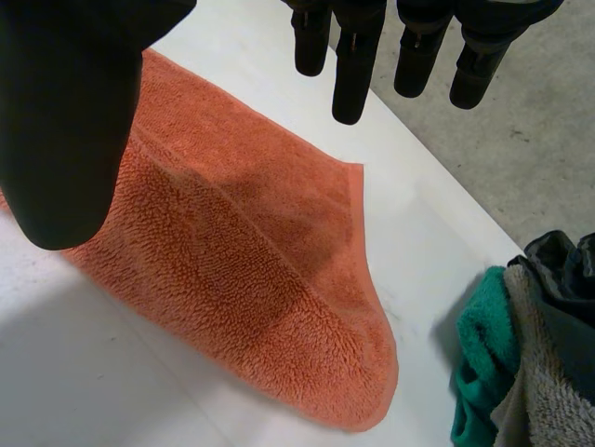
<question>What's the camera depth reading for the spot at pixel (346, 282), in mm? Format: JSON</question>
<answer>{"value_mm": 259}</answer>
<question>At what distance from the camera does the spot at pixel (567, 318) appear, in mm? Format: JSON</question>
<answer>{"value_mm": 214}</answer>
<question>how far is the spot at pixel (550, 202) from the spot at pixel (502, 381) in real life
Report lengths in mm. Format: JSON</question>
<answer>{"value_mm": 407}</answer>
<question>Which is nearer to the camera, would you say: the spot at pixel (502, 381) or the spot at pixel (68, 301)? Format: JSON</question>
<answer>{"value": "spot at pixel (68, 301)"}</answer>
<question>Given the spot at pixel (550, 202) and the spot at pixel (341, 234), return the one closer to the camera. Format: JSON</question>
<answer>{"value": "spot at pixel (341, 234)"}</answer>
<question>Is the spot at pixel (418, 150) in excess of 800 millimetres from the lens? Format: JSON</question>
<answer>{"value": false}</answer>
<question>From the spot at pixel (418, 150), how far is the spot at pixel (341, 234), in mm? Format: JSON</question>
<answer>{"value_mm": 332}</answer>
